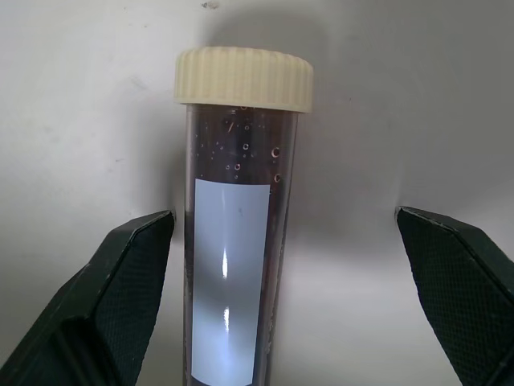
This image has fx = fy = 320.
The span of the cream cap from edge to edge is 1.2 centimeters.
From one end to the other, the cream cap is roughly 3.2 centimeters.
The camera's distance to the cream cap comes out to 6.9 centimeters.
